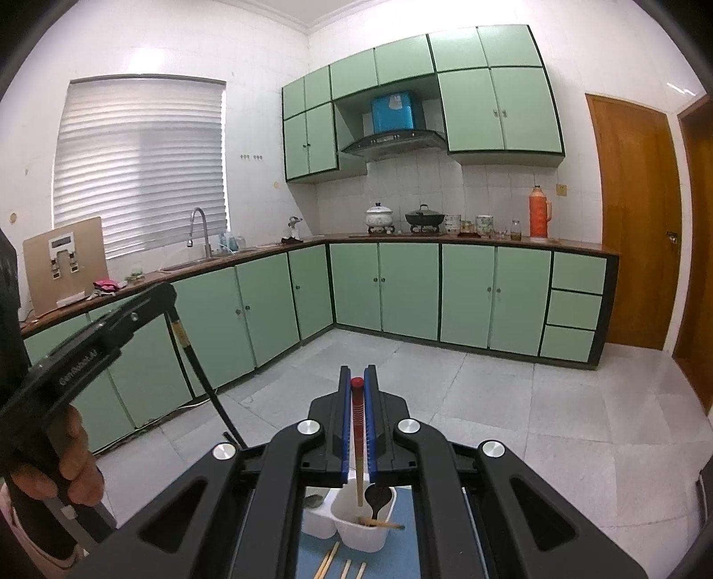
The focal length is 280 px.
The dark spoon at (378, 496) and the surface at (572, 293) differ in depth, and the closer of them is the dark spoon at (378, 496).
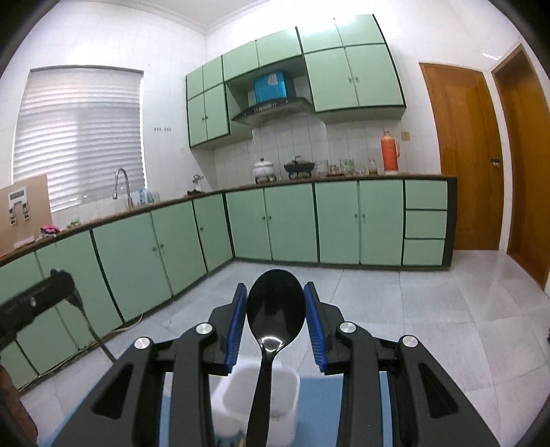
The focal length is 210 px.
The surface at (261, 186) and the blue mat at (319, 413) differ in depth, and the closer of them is the blue mat at (319, 413).
